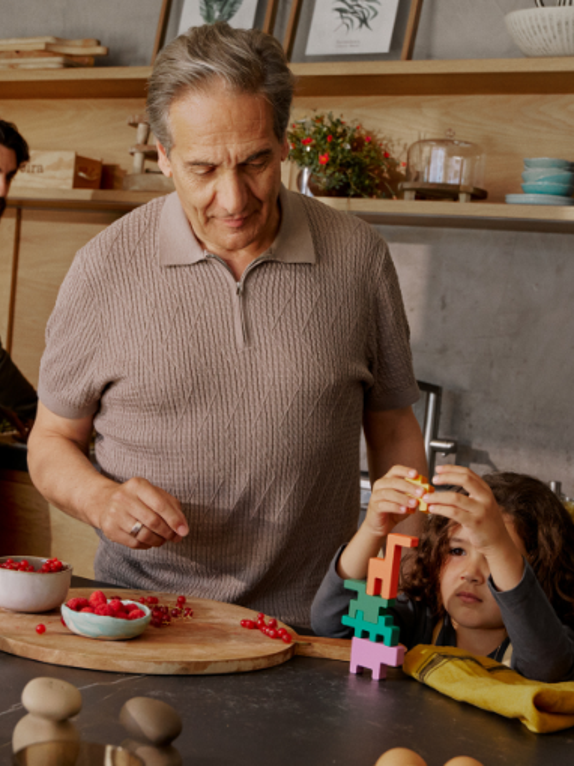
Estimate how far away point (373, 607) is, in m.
1.171
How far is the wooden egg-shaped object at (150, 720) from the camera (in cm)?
87.1
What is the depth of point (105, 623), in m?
1.156
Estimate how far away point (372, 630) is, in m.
1.153
